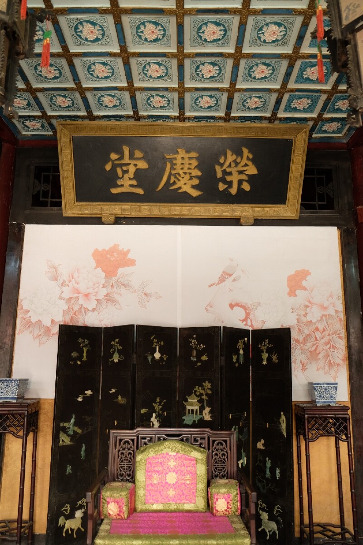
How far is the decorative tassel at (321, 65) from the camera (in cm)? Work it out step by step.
Opposite edges: (319, 50), (321, 83)
Real size ≈ 18.2 cm
Size in pixels = √((321 − 319)² + (83 − 50)²) = 33 px
Focal length ≈ 410 px
Distance = focal length × real size ÷ size in pixels = 410 × 18.2 ÷ 33 = 226.1 cm
